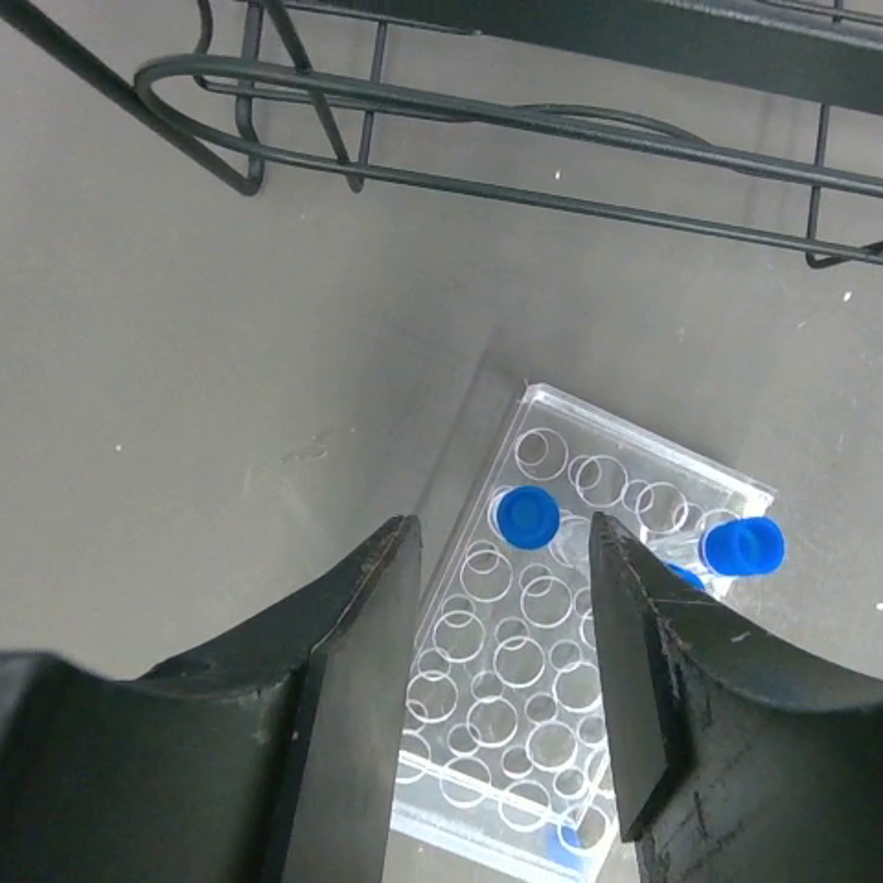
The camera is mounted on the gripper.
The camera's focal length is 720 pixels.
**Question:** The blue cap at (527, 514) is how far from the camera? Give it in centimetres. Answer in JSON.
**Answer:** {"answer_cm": 14.5}

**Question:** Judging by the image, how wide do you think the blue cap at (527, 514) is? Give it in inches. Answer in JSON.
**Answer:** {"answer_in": 0.5}

